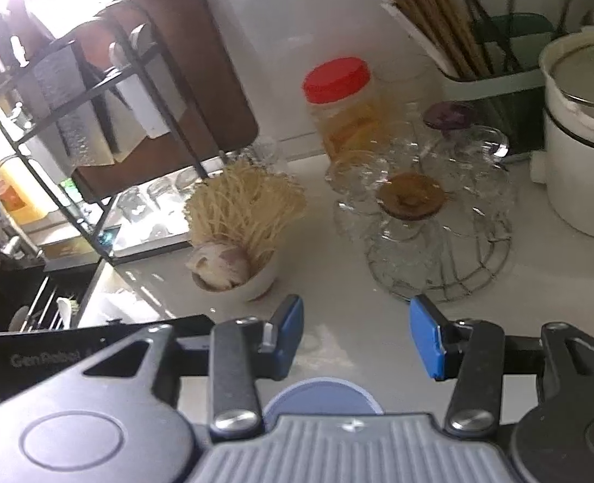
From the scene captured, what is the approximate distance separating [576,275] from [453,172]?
177 mm

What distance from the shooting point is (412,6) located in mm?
368

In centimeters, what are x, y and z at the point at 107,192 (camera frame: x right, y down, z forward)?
(-35.1, -8.2, 68.0)

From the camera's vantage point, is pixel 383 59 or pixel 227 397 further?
pixel 383 59

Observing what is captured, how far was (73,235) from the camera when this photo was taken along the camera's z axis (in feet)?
2.834

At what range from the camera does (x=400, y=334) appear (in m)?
0.398

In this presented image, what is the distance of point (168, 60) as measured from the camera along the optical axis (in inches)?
18.81

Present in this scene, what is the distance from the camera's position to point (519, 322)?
34.7cm

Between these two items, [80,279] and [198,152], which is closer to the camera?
[198,152]

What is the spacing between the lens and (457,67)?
0.412 m

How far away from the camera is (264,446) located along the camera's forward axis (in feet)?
0.177

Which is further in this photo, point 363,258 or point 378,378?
point 363,258

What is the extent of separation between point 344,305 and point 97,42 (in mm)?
453

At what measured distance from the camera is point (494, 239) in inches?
16.33

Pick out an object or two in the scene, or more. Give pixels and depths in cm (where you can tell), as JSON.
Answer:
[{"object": "sink", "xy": [3, 299]}, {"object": "chopstick holder", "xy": [491, 56], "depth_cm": 42.2}, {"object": "dish rack", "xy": [70, 110], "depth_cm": 46.8}]

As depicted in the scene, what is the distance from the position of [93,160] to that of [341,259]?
15.42 inches

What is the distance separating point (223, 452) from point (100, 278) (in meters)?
0.735

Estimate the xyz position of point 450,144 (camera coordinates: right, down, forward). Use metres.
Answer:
(0.149, -0.095, 0.367)
